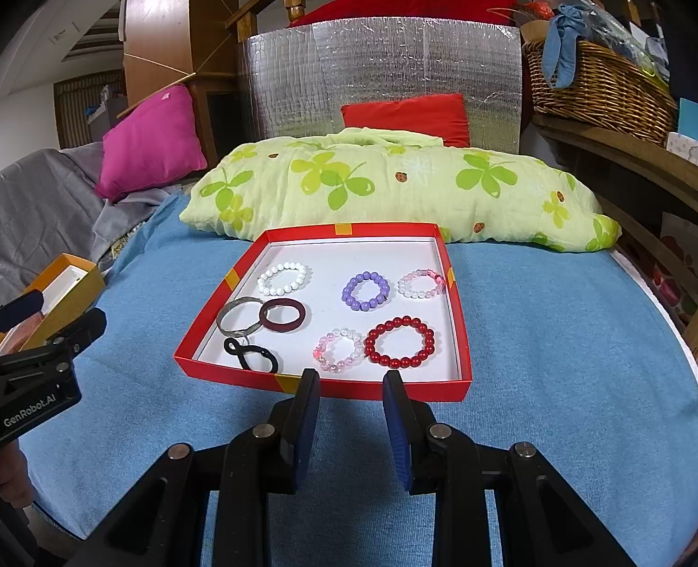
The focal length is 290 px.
[request] Estimate depth: the surface at (268,80). Roughly is fine. Tell me briefly.
[reply] Maybe 0.84 metres.
[request] depth of the surface at (136,232)
Roughly is fine. Tell me briefly.
[reply] Close to 0.55 metres.
[request] How far is the surface at (123,215) from the surface at (268,80)? Roughly is fine. Tell me briefly.
[reply] Somewhere around 0.70 metres.
[request] How far apart are the surface at (273,245) and the surface at (440,196) in real space, point to point? Roughly is fine. Answer in a sentence.
[reply] My estimate is 0.27 metres.
[request] If I drew a straight line from the surface at (403,138) to the surface at (439,67), how long would it be? Roughly is fine. Answer in a sentence.
[reply] The distance is about 0.38 metres.
[request] Estimate the distance between the camera and the surface at (403,138). Roughly is fine. Tell me briefly.
[reply] About 0.68 metres.
